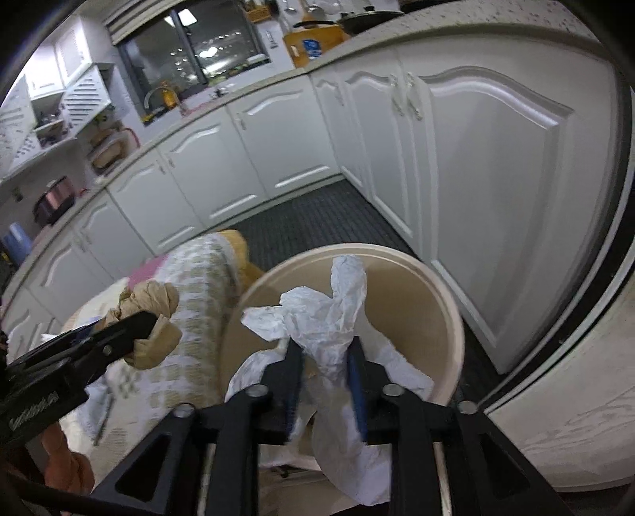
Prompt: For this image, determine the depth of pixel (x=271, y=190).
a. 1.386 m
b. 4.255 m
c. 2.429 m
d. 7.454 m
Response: a

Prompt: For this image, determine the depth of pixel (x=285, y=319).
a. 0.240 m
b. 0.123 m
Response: b

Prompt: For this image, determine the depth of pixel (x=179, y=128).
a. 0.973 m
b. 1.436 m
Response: a

